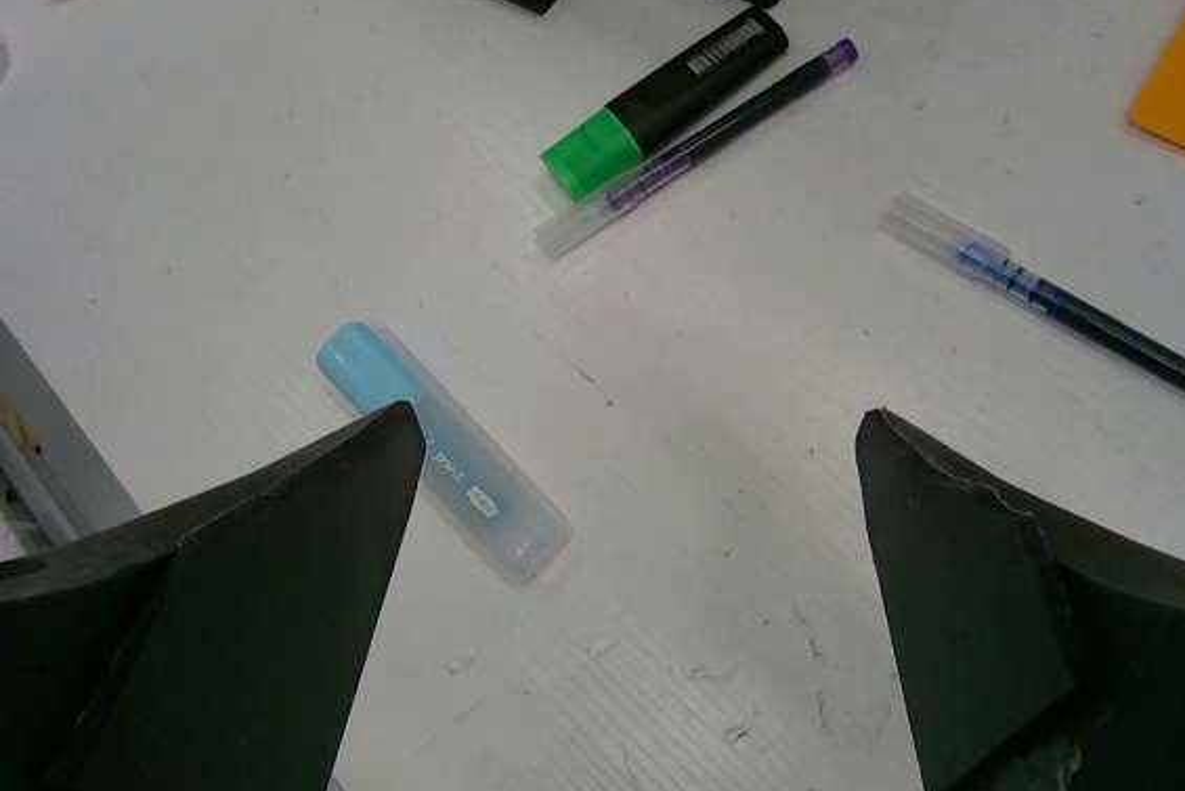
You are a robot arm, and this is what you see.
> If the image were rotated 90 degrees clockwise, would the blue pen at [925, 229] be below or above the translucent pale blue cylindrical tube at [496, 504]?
below
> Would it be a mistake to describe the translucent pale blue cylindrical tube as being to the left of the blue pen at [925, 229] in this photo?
no
